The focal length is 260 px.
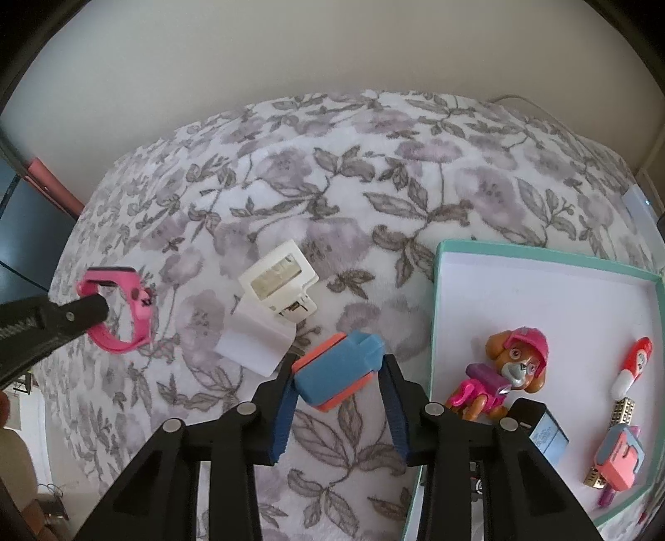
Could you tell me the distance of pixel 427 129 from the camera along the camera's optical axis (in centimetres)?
23.7

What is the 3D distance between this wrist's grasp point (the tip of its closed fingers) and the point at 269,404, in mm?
58

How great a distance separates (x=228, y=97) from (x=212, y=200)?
0.957 ft

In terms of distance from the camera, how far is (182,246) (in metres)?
0.245

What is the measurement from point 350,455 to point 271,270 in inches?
5.53

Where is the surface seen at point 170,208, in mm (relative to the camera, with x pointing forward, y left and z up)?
(280, 227, 115)

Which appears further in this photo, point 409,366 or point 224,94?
point 224,94

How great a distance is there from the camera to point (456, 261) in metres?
0.170

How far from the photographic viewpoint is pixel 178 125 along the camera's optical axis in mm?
409

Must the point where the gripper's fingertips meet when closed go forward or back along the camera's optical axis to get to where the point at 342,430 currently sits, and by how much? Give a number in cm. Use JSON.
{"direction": "forward", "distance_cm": 2.6}

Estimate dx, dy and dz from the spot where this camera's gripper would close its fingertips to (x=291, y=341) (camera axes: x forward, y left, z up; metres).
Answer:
(0.028, 0.030, 0.007)

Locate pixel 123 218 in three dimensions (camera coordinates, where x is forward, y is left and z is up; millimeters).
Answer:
(316, 373, 131)

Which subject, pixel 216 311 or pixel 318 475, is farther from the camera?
pixel 216 311

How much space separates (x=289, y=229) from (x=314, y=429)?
15.9 centimetres

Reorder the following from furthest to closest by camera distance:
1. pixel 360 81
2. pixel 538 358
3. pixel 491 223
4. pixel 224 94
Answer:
pixel 224 94 → pixel 360 81 → pixel 491 223 → pixel 538 358

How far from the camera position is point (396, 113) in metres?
0.257

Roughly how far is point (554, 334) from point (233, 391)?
0.252 m

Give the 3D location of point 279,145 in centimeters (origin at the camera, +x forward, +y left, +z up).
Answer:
(26.7, 7.0, 17.8)

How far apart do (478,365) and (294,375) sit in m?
0.105

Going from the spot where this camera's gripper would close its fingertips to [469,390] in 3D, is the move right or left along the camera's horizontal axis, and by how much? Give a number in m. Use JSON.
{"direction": "right", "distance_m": 0.068}

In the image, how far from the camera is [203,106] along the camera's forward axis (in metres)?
0.365

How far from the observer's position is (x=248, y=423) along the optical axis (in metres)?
0.066

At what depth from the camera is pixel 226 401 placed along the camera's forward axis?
0.578ft

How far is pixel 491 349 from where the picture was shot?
0.134 m

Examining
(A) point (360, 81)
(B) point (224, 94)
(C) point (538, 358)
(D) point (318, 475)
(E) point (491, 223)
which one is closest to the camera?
(C) point (538, 358)

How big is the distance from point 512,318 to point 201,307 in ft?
0.842

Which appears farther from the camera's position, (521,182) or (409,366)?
(521,182)
